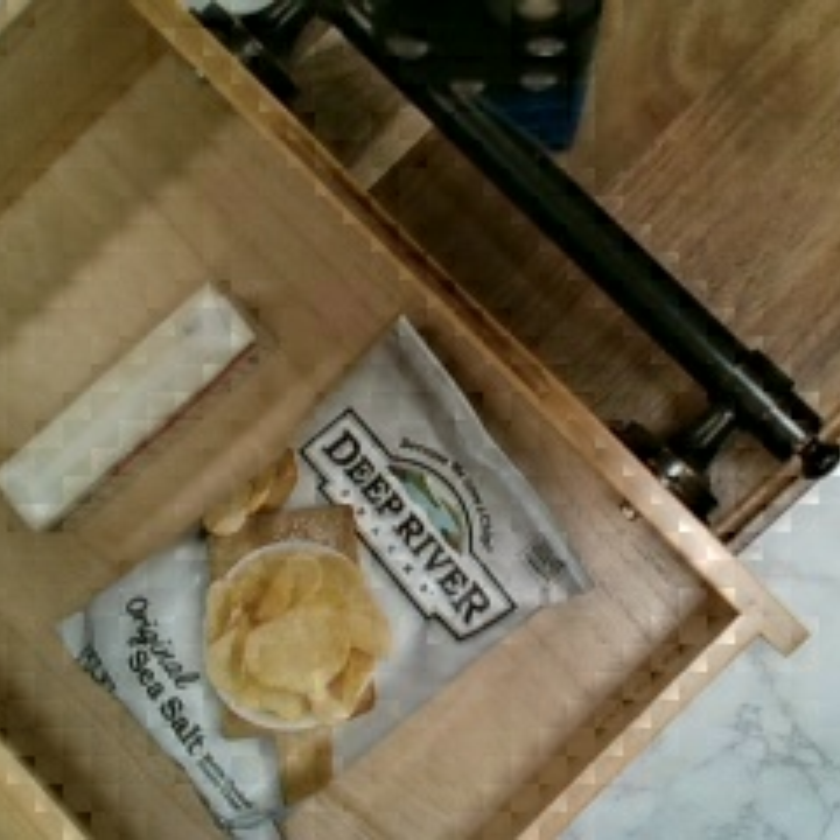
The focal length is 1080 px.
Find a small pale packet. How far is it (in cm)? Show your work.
Pixel: (124, 407)
Opposite edges: (15, 506), (236, 307)
Size in the image = √((236 - 15)² + (506 - 307)²) = 297 px
Actual size ≈ 12.0 cm
Distance = focal length × actual size / size in the image = 1080 × 12.0 / 297 = 43.6 cm
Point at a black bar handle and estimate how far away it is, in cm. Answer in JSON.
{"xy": [596, 264], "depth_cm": 39.2}
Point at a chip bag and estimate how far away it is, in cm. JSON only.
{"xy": [334, 614], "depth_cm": 40.8}
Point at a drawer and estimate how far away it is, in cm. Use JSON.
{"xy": [106, 351], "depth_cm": 46.7}
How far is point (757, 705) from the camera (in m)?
0.458
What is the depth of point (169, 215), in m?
0.469
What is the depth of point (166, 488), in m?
0.458
